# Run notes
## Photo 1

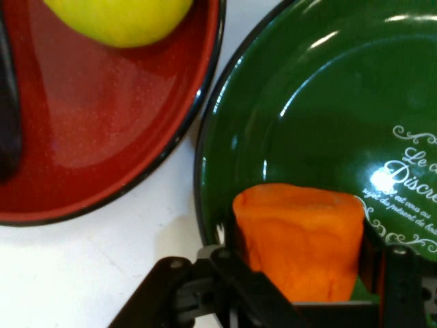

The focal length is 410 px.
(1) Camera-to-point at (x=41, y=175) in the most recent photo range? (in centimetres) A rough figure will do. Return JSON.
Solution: {"result_cm": 27}
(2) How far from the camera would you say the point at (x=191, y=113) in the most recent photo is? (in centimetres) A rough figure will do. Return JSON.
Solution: {"result_cm": 22}
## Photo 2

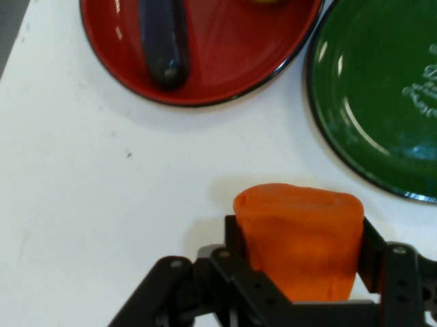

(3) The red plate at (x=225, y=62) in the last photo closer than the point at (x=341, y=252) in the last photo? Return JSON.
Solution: {"result": false}
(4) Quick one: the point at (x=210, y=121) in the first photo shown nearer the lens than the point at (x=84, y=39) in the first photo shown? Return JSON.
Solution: {"result": true}
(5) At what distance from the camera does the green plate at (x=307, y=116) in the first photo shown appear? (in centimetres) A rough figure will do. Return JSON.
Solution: {"result_cm": 23}
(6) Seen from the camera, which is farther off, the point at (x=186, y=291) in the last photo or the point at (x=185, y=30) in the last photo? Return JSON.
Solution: {"result": "point at (x=185, y=30) in the last photo"}
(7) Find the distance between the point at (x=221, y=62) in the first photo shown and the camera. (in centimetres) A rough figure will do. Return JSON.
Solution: {"result_cm": 25}
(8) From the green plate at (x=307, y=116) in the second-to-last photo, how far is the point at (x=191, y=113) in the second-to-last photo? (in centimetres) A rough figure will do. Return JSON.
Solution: {"result_cm": 7}
